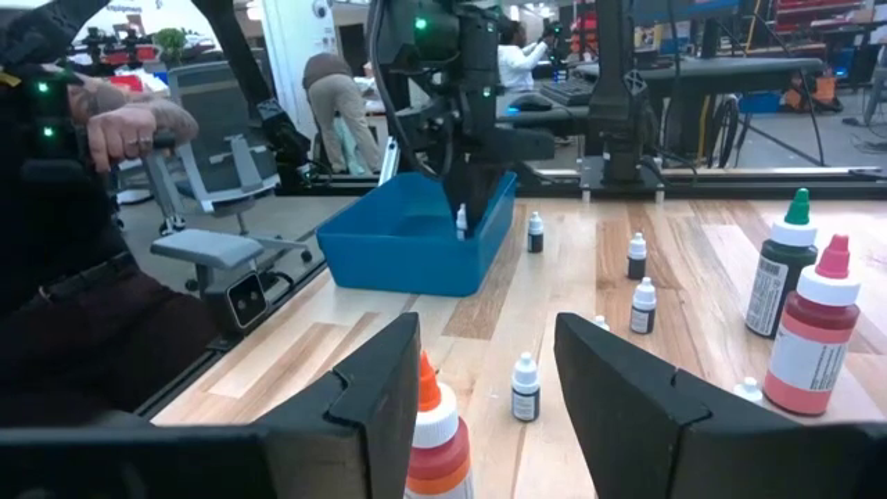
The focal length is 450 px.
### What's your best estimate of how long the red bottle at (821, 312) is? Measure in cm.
11.7 cm

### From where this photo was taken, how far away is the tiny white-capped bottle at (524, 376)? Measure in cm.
30.0 cm

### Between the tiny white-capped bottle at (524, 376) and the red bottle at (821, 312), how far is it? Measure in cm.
18.0 cm

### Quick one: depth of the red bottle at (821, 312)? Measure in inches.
10.4 in

